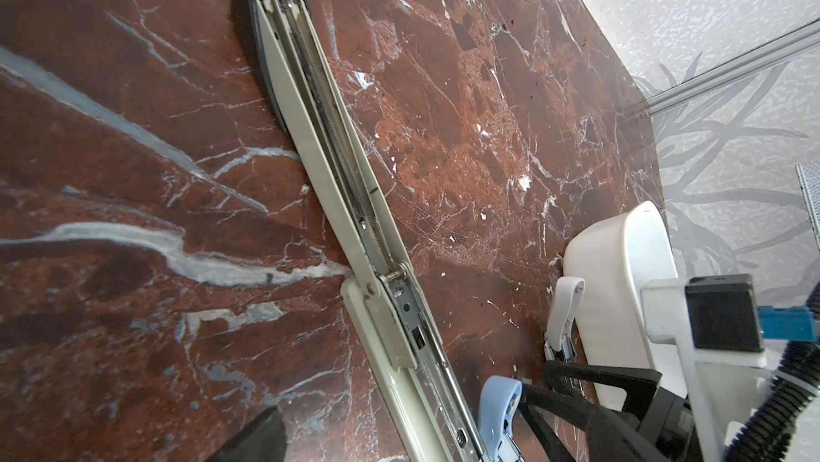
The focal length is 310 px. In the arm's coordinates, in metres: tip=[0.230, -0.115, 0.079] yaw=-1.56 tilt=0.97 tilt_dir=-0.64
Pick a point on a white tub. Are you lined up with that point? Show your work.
White tub: pixel (619, 253)
Where the gripper would land if lowered vertically: (332, 394)
Gap right in the picture ≈ 0.221 m
Gap up in the picture ≈ 0.088 m
Picture right, in the arm's axes = (cos(yaw), sin(yaw)) = (cos(-1.56), sin(-1.56)) = (0.011, -1.000)
Picture up, in the arm's axes = (-sin(yaw), cos(yaw)) = (1.000, 0.011)
Move = gap right × picture right + gap up × picture up = 0.221 × (0.011, -1.000) + 0.088 × (1.000, 0.011) = (0.090, -0.220) m
Goal = tip + move = (0.230, -0.115) + (0.090, -0.220) = (0.320, -0.335) m
Length of the move = √(0.090² + (-0.220)²) = 0.238 m
Lined up (within 0.02 m)? 0.238 ≥ 0.02, so no
